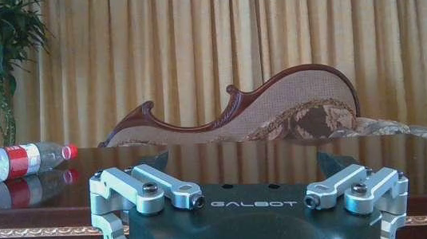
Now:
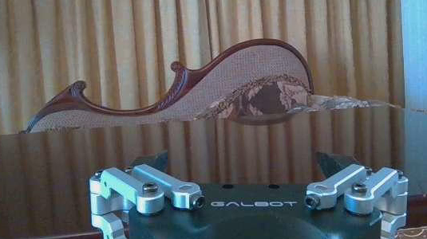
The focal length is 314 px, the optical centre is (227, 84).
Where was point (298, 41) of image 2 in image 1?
[346, 65]
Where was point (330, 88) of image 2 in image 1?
[379, 111]
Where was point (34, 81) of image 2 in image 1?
[109, 99]
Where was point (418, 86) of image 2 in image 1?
out of view
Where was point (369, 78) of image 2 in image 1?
[421, 101]
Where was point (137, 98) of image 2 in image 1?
[195, 116]
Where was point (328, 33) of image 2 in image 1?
[377, 56]
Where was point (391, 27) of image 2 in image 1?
out of view
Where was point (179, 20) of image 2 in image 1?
[234, 46]
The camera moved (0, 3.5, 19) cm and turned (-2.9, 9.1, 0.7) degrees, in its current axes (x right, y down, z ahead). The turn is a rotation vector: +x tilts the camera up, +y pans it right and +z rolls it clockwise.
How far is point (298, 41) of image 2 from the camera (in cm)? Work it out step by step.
Match in image 1: (346, 65)
Lens distortion: small
With the camera's turn undone = (346, 65) rotated by (2.9, -9.1, -0.7) degrees = (292, 49)
Shift in y = 49 - 41 = 8 px, too small to triangulate
Estimated depth ≈ 239.1 cm
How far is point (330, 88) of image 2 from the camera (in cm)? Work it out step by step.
Match in image 1: (379, 111)
Lens distortion: small
With the camera's turn undone = (379, 111) rotated by (2.9, -9.1, -0.7) degrees = (321, 92)
Shift in x = 321 - 330 = -9 px, too small to triangulate
Estimated depth ≈ 242.8 cm
